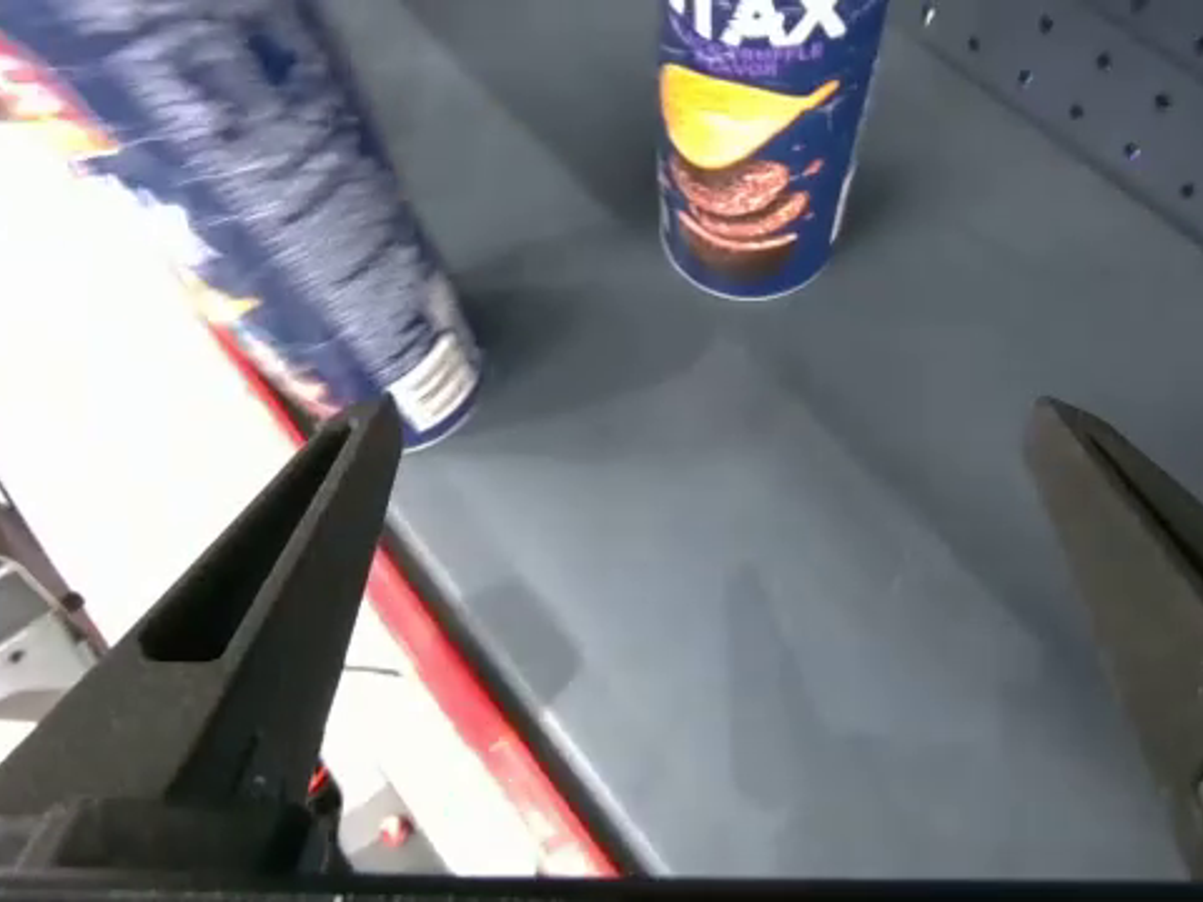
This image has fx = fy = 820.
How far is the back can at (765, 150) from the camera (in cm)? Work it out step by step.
True span ≈ 5.6 cm
Endpoints: (662, 150), (855, 150)
Span in the image = 855 - 662 = 193 px
Depth = focal length * true span / span in the image = 820 * 5.6 / 193 = 23.8 cm
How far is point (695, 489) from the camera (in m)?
0.264
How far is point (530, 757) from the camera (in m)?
0.238
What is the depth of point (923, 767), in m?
0.228
